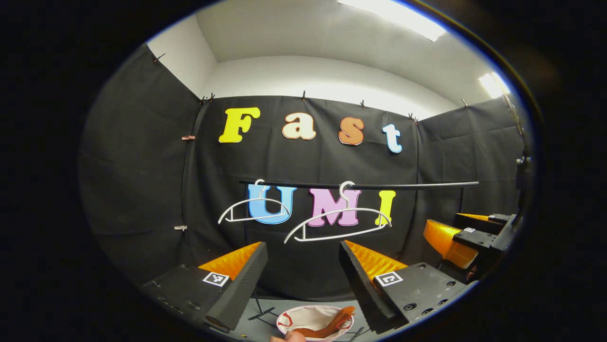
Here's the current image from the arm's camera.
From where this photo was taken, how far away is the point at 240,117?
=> about 97.2cm
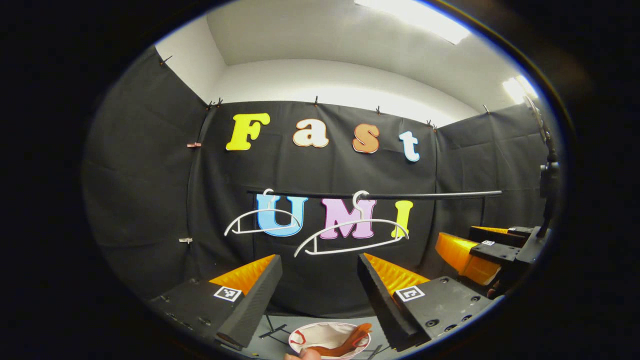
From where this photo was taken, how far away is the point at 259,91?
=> about 131.2cm
